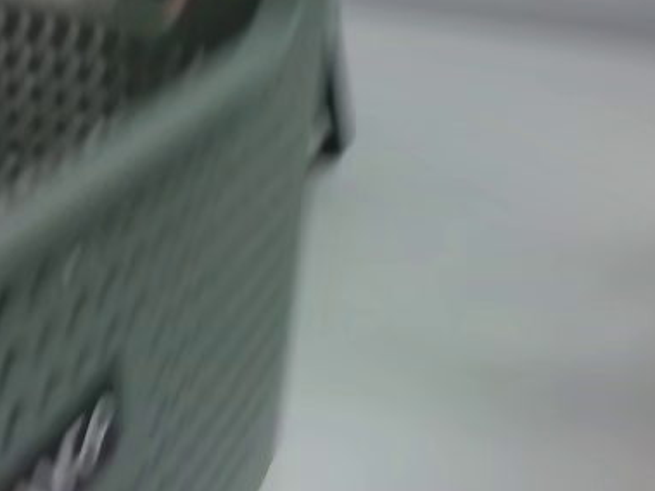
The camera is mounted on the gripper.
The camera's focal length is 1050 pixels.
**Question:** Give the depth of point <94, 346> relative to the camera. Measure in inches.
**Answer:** approximately 7.6 inches

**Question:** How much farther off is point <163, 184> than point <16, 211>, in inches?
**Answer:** approximately 2.1 inches

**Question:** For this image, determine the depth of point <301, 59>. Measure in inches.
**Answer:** approximately 10.7 inches

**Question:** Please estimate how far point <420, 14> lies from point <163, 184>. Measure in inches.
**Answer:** approximately 28.0 inches

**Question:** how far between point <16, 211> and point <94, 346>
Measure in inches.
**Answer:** approximately 1.8 inches

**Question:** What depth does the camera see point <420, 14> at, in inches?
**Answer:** approximately 34.8 inches

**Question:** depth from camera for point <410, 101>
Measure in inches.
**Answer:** approximately 26.9 inches

